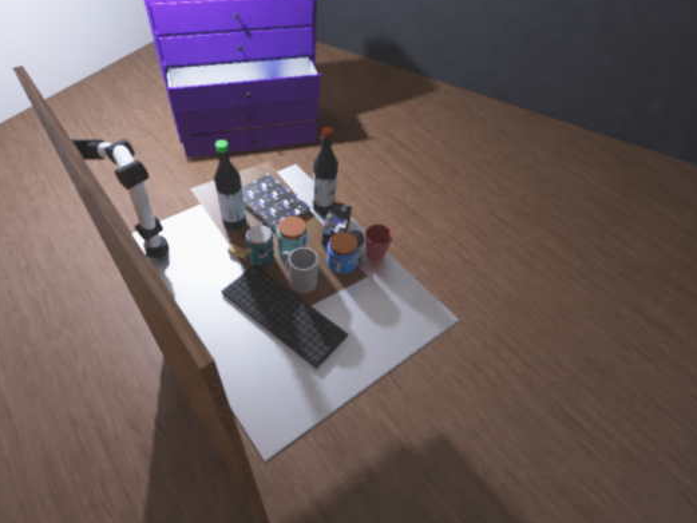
<question>From the camera, how far is the jar seen at x=343, y=253?
[A] 4 ft [B] 8 ft</question>
<answer>A</answer>
<question>i need the depth for the point at x=278, y=153
[A] 4 ft [B] 9 ft</question>
<answer>B</answer>
<question>From where the camera sits, does the mug seen at x=301, y=277 lie nearer than the point at x=92, y=353?
[A] No [B] Yes</question>
<answer>B</answer>
<question>Where along the depth axis is the point at x=147, y=224, counting from the camera?
[A] 4 ft [B] 2 ft</question>
<answer>A</answer>
<question>Which of the two, the keyboard seen at x=285, y=316 or the point at x=356, y=202, is further from the camera?
[A] the point at x=356, y=202 [B] the keyboard seen at x=285, y=316</question>
<answer>A</answer>
<question>Say the depth of the can seen at x=260, y=245.
[A] 4 ft [B] 8 ft</question>
<answer>A</answer>
